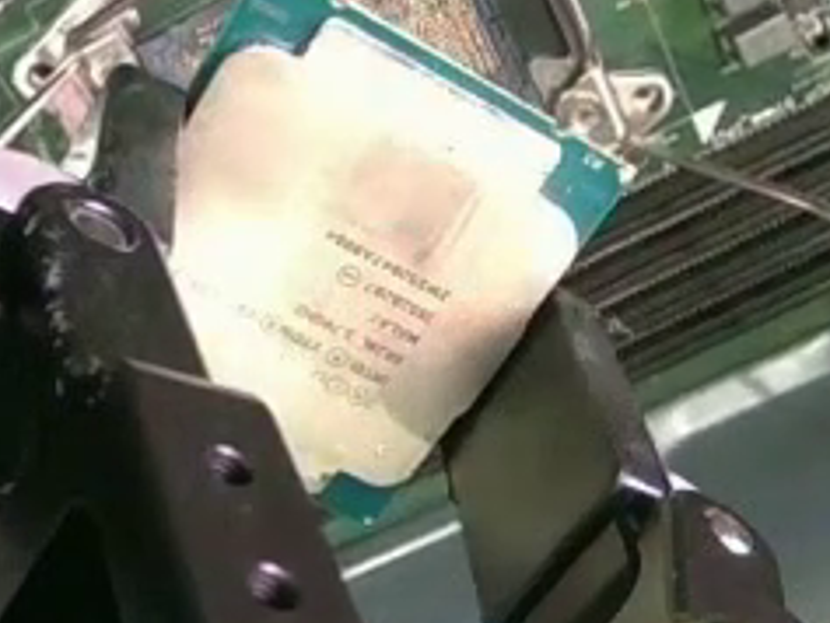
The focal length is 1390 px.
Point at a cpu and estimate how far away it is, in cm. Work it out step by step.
Pixel: (379, 278)
Opposite edges: (186, 124), (505, 352)
Size in pixels = sqrt((505 - 186)^2 + (352 - 124)^2) = 392 px
Real size ≈ 4.2 cm
Depth = focal length * real size / size in pixels = 1390 * 4.2 / 392 = 14.9 cm
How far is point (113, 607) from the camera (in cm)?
8.1
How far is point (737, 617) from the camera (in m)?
0.11
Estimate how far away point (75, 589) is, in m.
0.09
